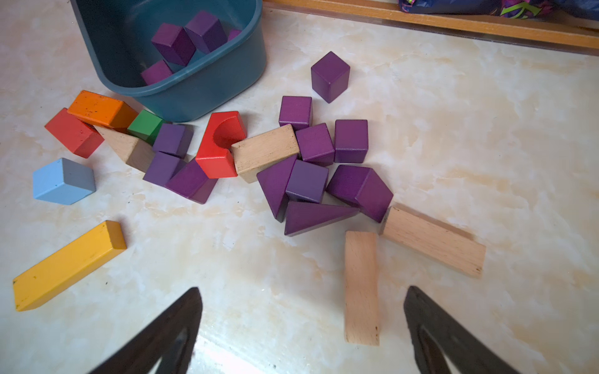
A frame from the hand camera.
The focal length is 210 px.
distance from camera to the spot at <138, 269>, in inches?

7.7 in

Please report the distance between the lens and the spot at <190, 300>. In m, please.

0.090 m

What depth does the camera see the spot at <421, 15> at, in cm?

22.9 cm

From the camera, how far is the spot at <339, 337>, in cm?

16.6 cm

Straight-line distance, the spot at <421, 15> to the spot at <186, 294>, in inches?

12.3 in

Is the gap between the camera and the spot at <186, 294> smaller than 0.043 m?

No

